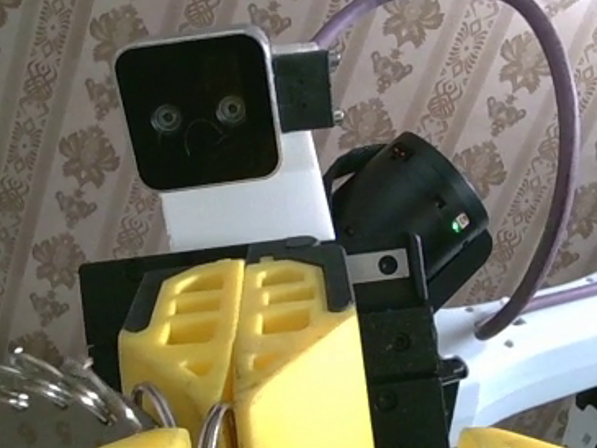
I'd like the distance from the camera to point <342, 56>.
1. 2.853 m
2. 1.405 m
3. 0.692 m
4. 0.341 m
3. 0.692 m

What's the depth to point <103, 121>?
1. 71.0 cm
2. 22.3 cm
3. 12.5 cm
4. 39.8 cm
1. 71.0 cm

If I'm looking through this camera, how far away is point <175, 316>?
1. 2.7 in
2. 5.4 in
2. 5.4 in

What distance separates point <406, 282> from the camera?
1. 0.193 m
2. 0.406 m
1. 0.193 m

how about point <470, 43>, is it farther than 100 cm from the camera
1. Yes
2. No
2. No

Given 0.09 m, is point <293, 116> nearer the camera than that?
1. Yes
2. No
2. No

